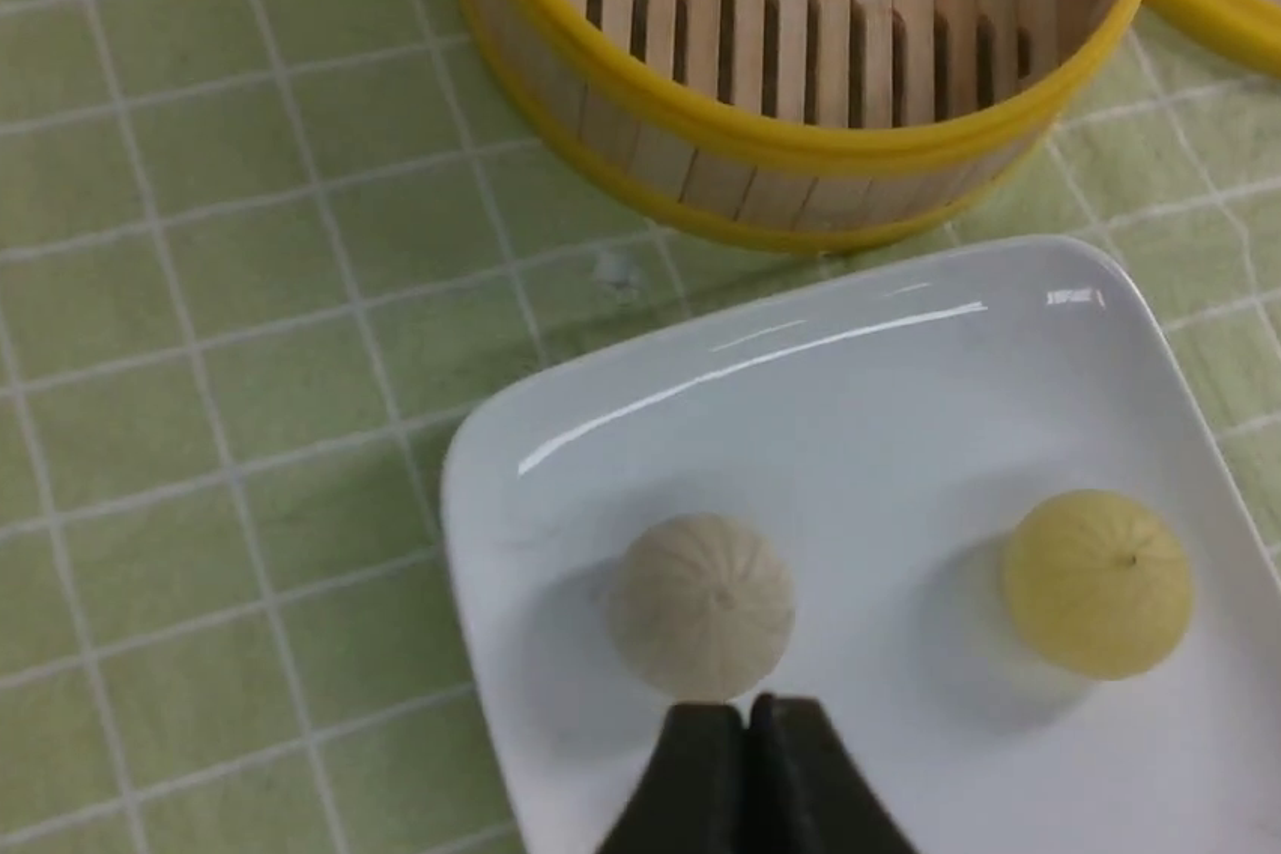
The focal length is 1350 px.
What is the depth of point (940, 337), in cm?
43.3
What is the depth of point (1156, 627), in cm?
38.5
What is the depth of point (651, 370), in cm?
40.5
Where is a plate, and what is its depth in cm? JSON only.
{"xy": [856, 352], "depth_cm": 42.8}
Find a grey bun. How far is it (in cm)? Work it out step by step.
Pixel: (701, 606)
Edge pixels: (633, 540), (767, 674)
Size in the image = sqrt((767 - 633)^2 + (674 - 540)^2) = 190 px
True size ≈ 5.2 cm
Distance = focal length * true size / size in the image = 1350 * 5.2 / 190 = 36.9 cm
